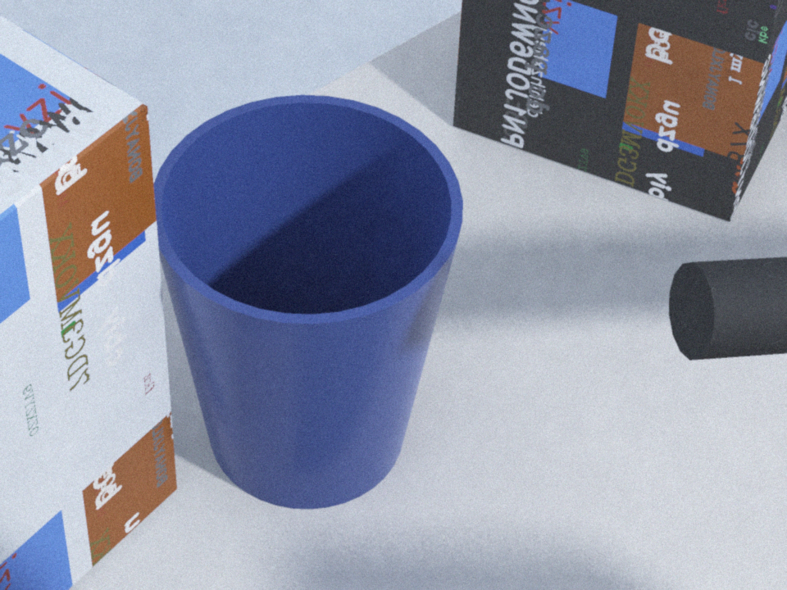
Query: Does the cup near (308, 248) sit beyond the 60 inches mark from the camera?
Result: no
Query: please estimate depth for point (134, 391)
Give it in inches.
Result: That's 21.9 inches.
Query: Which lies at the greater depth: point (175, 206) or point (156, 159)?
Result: Probably point (156, 159).
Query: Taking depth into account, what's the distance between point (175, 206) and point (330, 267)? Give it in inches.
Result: roughly 2.5 inches
